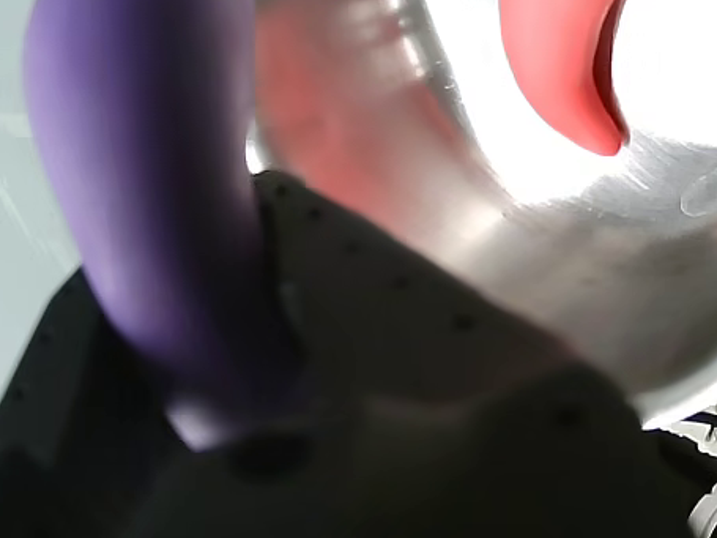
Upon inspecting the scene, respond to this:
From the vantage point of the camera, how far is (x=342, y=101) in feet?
0.90

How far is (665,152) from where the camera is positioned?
0.23 metres

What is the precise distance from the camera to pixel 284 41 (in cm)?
25.4

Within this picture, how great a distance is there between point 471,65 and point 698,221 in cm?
11.2

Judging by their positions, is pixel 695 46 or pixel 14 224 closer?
pixel 695 46

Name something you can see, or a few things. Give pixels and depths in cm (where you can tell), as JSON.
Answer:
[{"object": "red chilli", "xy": [575, 3], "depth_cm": 19.8}, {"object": "brinjal", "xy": [156, 138]}]

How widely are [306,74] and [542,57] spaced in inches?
3.84

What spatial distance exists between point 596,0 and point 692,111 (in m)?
0.06

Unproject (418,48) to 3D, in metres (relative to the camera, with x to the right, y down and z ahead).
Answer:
(0.026, -0.092, 0.273)

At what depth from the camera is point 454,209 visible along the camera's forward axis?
28.5cm

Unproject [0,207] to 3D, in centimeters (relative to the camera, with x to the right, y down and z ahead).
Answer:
(-23.9, -4.2, 40.9)

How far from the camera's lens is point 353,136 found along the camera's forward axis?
0.28m

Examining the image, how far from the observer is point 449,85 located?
0.905 ft

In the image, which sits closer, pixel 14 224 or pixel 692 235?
pixel 692 235

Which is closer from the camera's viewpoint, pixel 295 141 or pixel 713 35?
pixel 713 35

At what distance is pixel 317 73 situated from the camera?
26.7cm

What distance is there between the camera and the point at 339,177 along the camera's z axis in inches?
10.85

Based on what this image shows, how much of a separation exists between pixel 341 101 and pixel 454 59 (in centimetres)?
5.1
